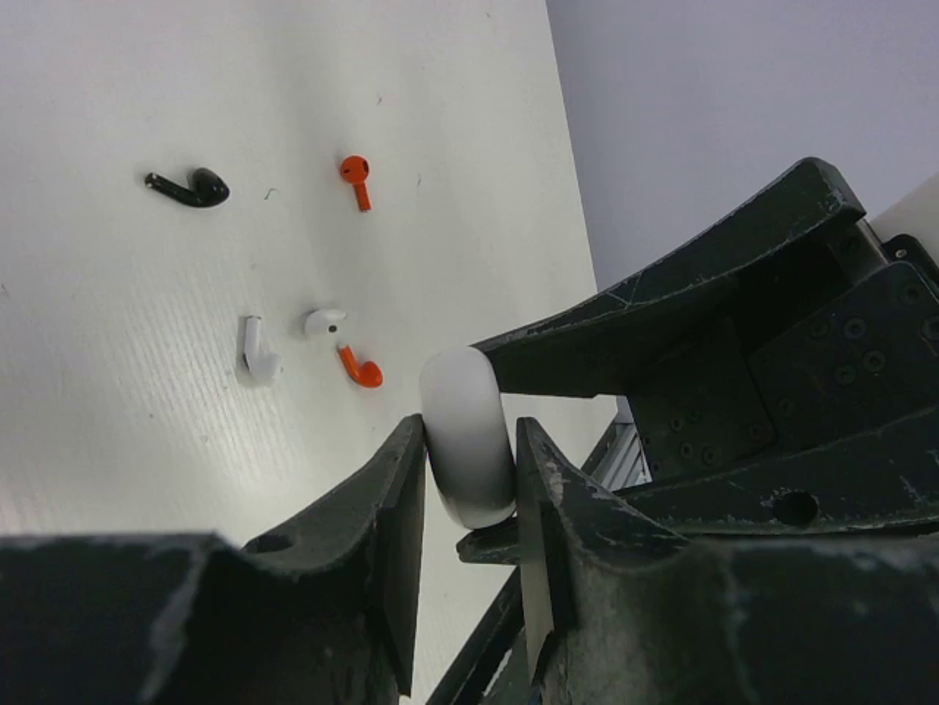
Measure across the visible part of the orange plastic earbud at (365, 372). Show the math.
True size ≈ 2.8 cm
Edges: (340, 356), (382, 383)
Apparent size = √((382 − 340)² + (383 − 356)²) = 50 px
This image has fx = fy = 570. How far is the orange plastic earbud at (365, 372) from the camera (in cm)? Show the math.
Distance from the camera = focal length × true size ÷ apparent size = 570 × 2.8 ÷ 50 = 31.9 cm
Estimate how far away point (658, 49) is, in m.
0.681
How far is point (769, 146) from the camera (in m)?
0.657
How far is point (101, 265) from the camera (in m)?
0.203
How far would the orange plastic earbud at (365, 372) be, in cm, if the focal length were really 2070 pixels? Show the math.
Distance from the camera = focal length × true size ÷ apparent size = 2070 × 2.8 ÷ 50 = 115.9 cm
